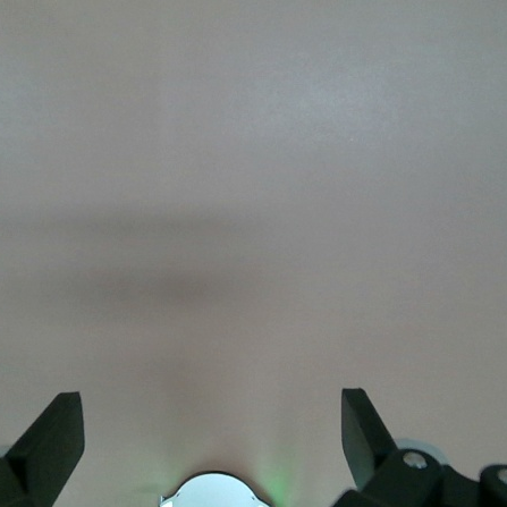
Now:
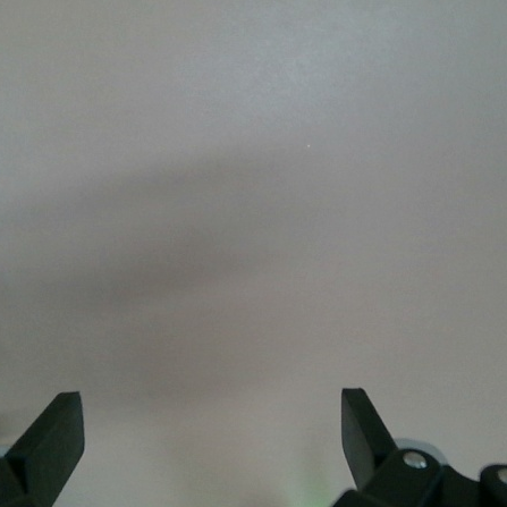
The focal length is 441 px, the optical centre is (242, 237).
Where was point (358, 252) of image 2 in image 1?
[372, 236]
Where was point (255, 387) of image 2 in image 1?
[257, 334]
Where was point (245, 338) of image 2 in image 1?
[260, 288]
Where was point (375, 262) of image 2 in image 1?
[383, 249]
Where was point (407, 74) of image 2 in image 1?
[444, 101]
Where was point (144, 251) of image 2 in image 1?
[197, 191]
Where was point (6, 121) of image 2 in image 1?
[118, 57]
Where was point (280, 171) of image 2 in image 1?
[325, 153]
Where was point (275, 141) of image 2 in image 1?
[327, 127]
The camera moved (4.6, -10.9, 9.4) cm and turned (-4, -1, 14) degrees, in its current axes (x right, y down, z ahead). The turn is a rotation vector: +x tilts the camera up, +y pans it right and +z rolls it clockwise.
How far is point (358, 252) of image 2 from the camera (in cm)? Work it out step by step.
Same point in image 1: (372, 236)
Lens distortion: small
With the camera's turn undone = (372, 236) rotated by (4, 1, -14) degrees = (373, 173)
Parallax in y = 173 - 252 = -79 px
Pixels from centre = 173 - 237 = -64 px
Depth = (focal length * move down - pixels from centre * move ahead) / parallax = (441 * (-10.9) - (-64) * 9.4) / (-79) = (-4806.9 - (-601.6)) / (-79) = -4205.3 / (-79) = 53.2 cm
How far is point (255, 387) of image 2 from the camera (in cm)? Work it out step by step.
Same point in image 1: (257, 334)
Lens distortion: small
With the camera's turn undone = (257, 334) rotated by (4, 1, -14) degrees = (283, 295)
Parallax in y = 295 - 387 = -92 px
Pixels from centre = 295 - 237 = 58 px
Depth = (focal length * move down - pixels from centre * move ahead) / parallax = (441 * (-10.9) - 58 * 9.4) / (-92) = (-4806.9 - 545.2) / (-92) = -5352.1 / (-92) = 58.2 cm
